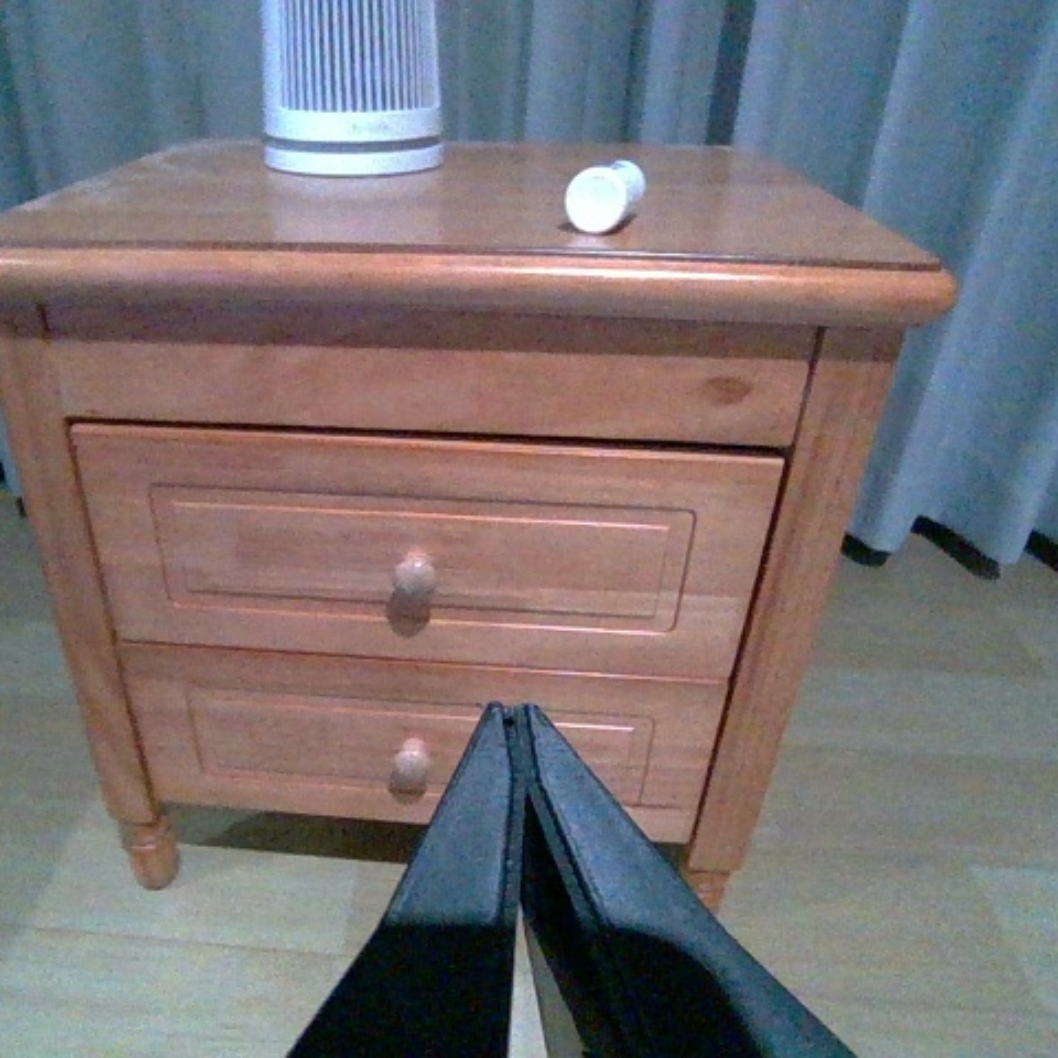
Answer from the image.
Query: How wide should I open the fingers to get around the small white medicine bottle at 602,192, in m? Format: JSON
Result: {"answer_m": 0.030}
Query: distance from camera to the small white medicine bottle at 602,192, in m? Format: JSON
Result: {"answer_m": 0.426}
